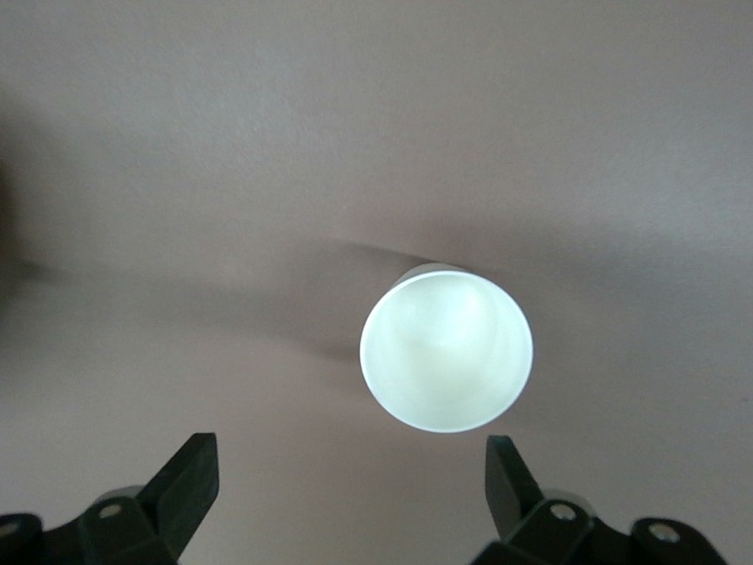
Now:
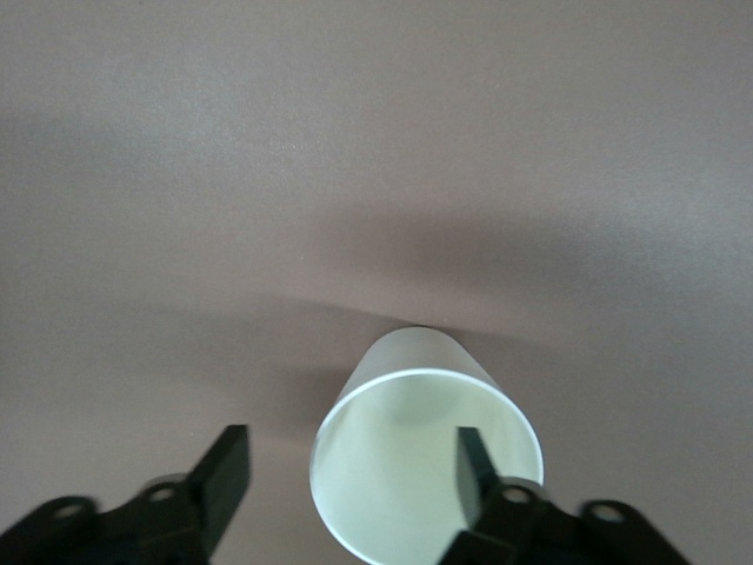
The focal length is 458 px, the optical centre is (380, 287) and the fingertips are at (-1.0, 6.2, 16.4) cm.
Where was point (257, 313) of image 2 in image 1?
[304, 256]
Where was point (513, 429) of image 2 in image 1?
[513, 331]
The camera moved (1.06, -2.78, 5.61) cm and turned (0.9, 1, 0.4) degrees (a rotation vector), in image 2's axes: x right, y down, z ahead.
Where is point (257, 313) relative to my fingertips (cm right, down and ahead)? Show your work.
In image 1: (304, 256)
Lens distortion: small
With the camera's turn undone = (304, 256) rotated by (-0.9, -1, -0.4) degrees = (296, 264)
Disparity in y = 264 − 313 = -49 px
Pixels from centre = 264 − 287 = -23 px
Depth = (focal length × move down − pixels from centre × move ahead) ÷ disparity = (458 × (-2.78) − (-23) × 5.61) ÷ (-49) = (-1273.24 − (-129.03)) ÷ (-49) = -1144.21 ÷ (-49) = 23.4 cm
Right of the camera = (x − centre x) × depth ÷ focal length = (257 − 380) × 23.4 ÷ 458 = -6.3 cm
Down from the camera = (y − centre y) × depth ÷ focal length = (313 − 287) × 23.4 ÷ 458 = 1.3 cm
From the fingertips = (right, down, depth) − fingertips = (-6.3, 1.3, 23.4) − (-1.0, 6.2, 16.4) = (-5.3, -4.9, 7.0) cm
Between the fingers? no
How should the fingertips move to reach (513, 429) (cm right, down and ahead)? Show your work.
In image 1: (513, 331)
Lens distortion: small
With the camera's turn undone = (513, 331) rotated by (-0.9, -1, -0.4) degrees = (505, 337)
Disparity in y = 337 − 429 = -92 px
Pixels from centre = 337 − 287 = 50 px
Depth = (focal length × move down − pixels from centre × move ahead) ÷ disparity = (458 × (-2.78) − 50 × 5.61) ÷ (-92) = (-1273.24 − 280.5) ÷ (-92) = -1553.74 ÷ (-92) = 16.9 cm
Right of the camera = (x − centre x) × depth ÷ focal length = (513 − 380) × 16.9 ÷ 458 = 4.9 cm
Down from the camera = (y − centre y) × depth ÷ focal length = (429 − 287) × 16.9 ÷ 458 = 5.2 cm
From the fingertips = (right, down, depth) − fingertips = (4.9, 5.2, 16.9) − (-1.0, 6.2, 16.4) = (5.9, -1.0, 0.5) cm
Between the fingers? no
